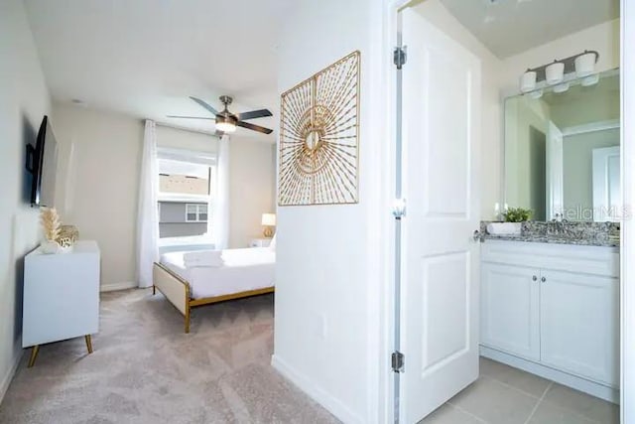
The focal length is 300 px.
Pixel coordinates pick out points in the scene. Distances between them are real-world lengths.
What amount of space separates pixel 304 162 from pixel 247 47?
1382 mm

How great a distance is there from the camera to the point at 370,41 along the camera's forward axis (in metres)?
1.51

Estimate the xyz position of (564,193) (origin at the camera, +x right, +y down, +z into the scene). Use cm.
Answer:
(187, -14, 228)

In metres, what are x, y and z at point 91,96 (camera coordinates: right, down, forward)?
(-2.78, -1.42, 3.70)

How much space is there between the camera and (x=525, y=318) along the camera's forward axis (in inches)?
82.8

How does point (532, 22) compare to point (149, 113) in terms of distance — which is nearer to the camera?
point (532, 22)

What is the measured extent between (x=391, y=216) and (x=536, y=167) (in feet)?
5.93

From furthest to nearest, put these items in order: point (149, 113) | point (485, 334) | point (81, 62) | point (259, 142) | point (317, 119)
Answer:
point (259, 142) → point (149, 113) → point (81, 62) → point (485, 334) → point (317, 119)

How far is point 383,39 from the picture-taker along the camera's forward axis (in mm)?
1479

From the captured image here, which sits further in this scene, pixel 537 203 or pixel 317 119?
pixel 537 203

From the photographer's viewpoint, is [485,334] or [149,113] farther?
[149,113]

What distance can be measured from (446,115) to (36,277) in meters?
2.93

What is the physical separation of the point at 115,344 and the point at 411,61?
9.99 ft

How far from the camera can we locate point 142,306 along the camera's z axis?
11.7 feet

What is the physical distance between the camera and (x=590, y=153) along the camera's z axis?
218 centimetres

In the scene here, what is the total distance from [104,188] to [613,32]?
562cm

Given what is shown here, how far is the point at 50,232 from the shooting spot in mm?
2357

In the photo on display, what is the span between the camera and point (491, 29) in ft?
7.47

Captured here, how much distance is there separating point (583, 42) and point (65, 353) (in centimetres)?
459

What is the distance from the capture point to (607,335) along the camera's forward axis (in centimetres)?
176

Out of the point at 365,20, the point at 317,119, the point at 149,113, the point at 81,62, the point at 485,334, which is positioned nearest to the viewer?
the point at 365,20

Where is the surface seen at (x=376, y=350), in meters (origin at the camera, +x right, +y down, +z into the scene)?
(0.29, 0.67, 1.46)

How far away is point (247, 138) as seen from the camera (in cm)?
564
